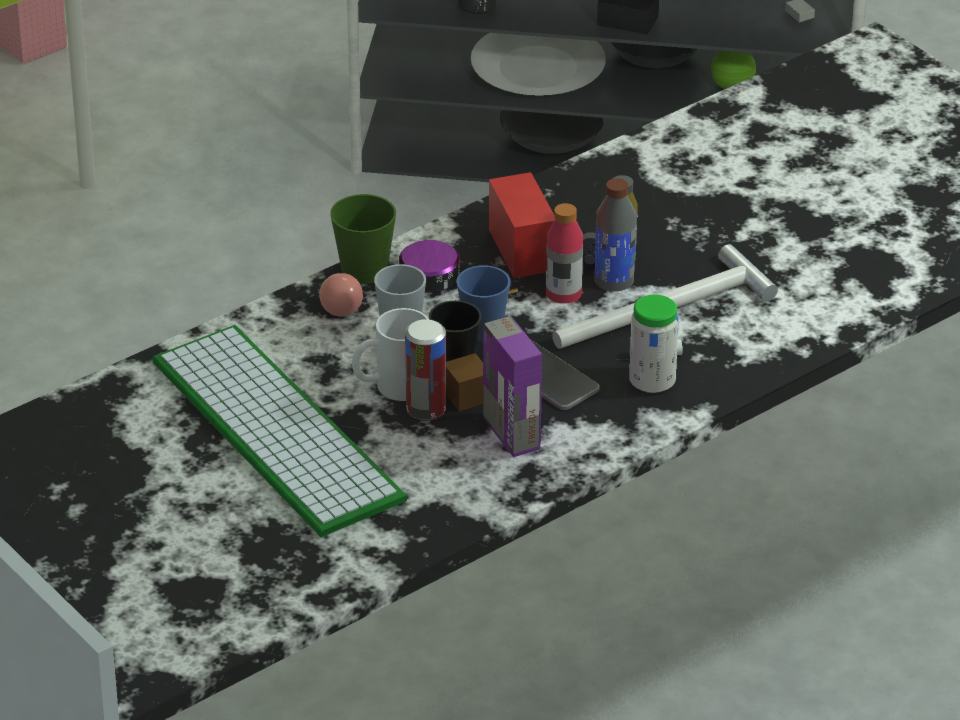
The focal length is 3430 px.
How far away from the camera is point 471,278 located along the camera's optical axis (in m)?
4.677

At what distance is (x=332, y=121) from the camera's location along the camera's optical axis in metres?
6.286

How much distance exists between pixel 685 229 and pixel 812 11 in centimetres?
118.4

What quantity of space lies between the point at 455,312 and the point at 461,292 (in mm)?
32

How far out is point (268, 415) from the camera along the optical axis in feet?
14.839

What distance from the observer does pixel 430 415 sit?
14.872ft

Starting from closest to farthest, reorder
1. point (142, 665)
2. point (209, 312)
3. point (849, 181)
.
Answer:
point (142, 665), point (849, 181), point (209, 312)

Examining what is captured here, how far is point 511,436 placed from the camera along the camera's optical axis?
14.652 feet

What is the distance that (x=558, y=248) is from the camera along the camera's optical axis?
4691 mm

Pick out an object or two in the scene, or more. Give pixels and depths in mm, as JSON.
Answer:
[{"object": "box", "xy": [512, 386], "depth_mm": 4414}, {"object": "keyboard", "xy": [279, 430], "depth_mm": 4501}]

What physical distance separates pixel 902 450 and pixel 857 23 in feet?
2.524

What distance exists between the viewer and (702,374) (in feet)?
15.165

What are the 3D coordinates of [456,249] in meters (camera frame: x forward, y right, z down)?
(4.847, -0.033, -0.156)

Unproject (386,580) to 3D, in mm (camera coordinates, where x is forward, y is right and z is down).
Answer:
(4290, -117, 276)

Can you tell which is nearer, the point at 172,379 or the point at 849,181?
the point at 172,379

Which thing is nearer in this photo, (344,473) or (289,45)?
(344,473)

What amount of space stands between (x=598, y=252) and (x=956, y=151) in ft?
2.083

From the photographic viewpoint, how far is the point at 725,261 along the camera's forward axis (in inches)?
189.06
